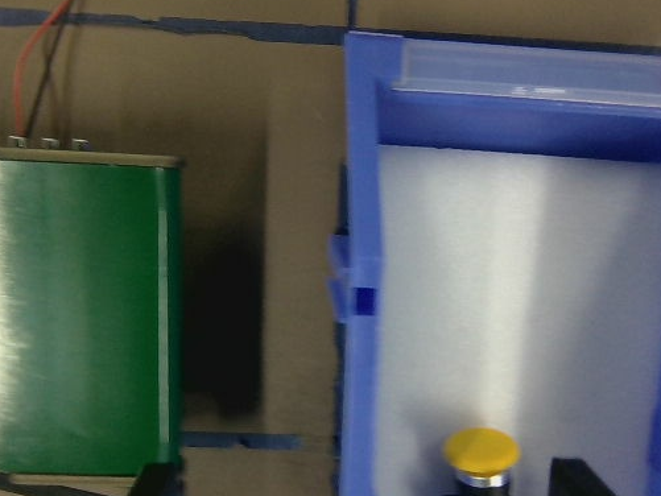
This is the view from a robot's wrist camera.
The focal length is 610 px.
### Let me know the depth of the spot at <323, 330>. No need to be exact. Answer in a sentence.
The depth of the spot at <323, 330> is 36cm.

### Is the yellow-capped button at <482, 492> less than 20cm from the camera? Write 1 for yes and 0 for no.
0

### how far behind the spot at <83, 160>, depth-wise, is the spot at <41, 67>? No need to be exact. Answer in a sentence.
The spot at <41, 67> is farther from the camera than the spot at <83, 160> by 6cm.

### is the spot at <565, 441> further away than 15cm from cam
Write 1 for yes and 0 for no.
1

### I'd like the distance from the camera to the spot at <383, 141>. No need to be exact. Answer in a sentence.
The camera sees the spot at <383, 141> at a depth of 32cm.

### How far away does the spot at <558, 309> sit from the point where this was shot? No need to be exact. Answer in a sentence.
The camera is separated from the spot at <558, 309> by 34cm.

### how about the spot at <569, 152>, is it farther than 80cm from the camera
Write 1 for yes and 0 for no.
0

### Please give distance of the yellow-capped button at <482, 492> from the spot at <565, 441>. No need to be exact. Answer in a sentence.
The 3D distance between the yellow-capped button at <482, 492> and the spot at <565, 441> comes to 6cm.

